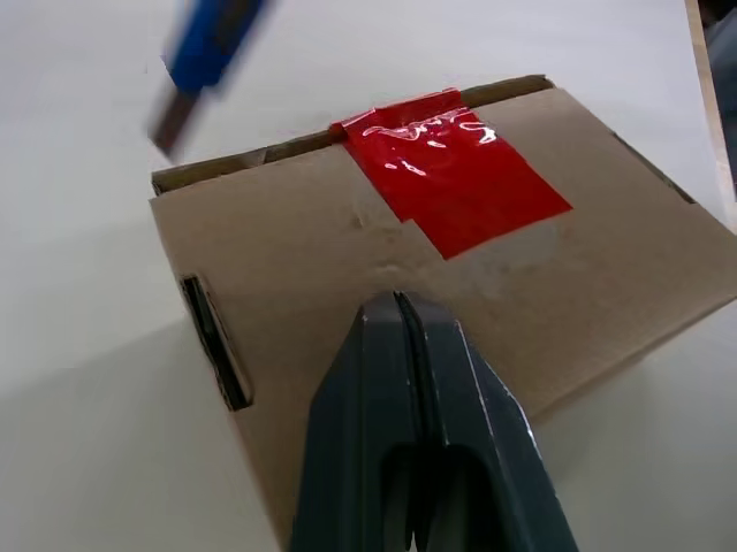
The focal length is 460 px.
<question>the spot at pixel column 582, row 277 further from lens than the spot at pixel column 395, row 377
True or false?</question>
<answer>true</answer>
<question>What's the distance to the spot at pixel column 716, row 108 from the camera position?</question>
<answer>10.3 in</answer>
<question>Which has more distance from the camera: the spot at pixel column 446, row 113 or the spot at pixel column 314, row 245?</question>
<answer>the spot at pixel column 446, row 113</answer>
<question>Estimate how far from the lens the spot at pixel column 557, row 150 is.</question>
<answer>5.6 in</answer>
<question>For this image, determine the depth of the spot at pixel column 563, row 252.</question>
<answer>4.7 in</answer>
<question>how far the spot at pixel column 557, row 150 from the spot at pixel column 716, row 108</question>
<answer>7.7 in</answer>
<question>The spot at pixel column 582, row 277 to the spot at pixel column 446, row 113, how far?</question>
<answer>2.7 in</answer>
